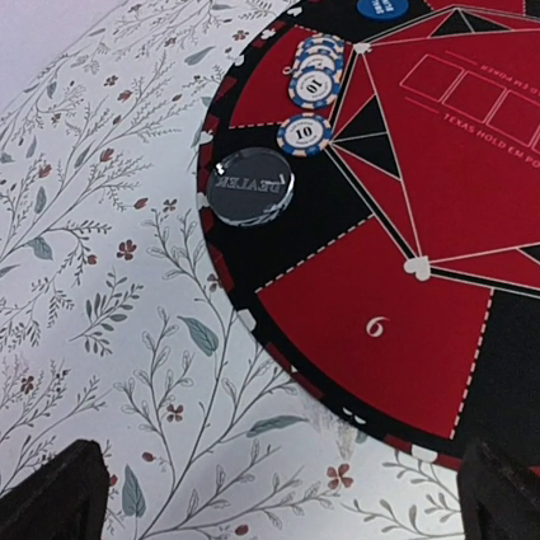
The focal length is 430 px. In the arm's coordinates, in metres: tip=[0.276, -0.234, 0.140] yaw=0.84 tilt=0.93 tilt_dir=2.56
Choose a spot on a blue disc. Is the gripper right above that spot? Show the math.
Blue disc: pixel (381, 4)
Where the gripper would land: (335, 459)
Gap right in the picture ≈ 0.071 m
Gap up in the picture ≈ 0.372 m
Picture right, in the arm's axes = (cos(yaw), sin(yaw)) = (cos(0.84), sin(0.84)) = (0.667, 0.745)
Picture up, in the arm's axes = (-sin(yaw), cos(yaw)) = (-0.745, 0.667)
Move = gap right * picture right + gap up * picture up = 0.071 * (0.667, 0.745) + 0.372 * (-0.745, 0.667) = (-0.230, 0.301) m
Target = tip + move = (0.276, -0.234) + (-0.230, 0.301) = (0.046, 0.067) m
Distance to move = sqrt((-0.230)^2 + 0.301^2) = 0.379 m
Lined up (within 0.02 m)? 0.379 >= 0.02, so no
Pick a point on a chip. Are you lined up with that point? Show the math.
Chip: pixel (303, 135)
Where the gripper would land: (335, 459)
Gap right in the picture ≈ -0.012 m
Gap up in the picture ≈ 0.215 m
Picture right, in the arm's axes = (cos(yaw), sin(yaw)) = (cos(0.84), sin(0.84)) = (0.667, 0.745)
Picture up, in the arm's axes = (-sin(yaw), cos(yaw)) = (-0.745, 0.667)
Move = gap right * picture right + gap up * picture up = -0.012 * (0.667, 0.745) + 0.215 * (-0.745, 0.667) = (-0.168, 0.134) m
Target = tip + move = (0.276, -0.234) + (-0.168, 0.134) = (0.108, -0.100) m
Distance to move = sqrt((-0.168)^2 + 0.134^2) = 0.215 m
Lined up (within 0.02 m)? 0.215 >= 0.02, so no
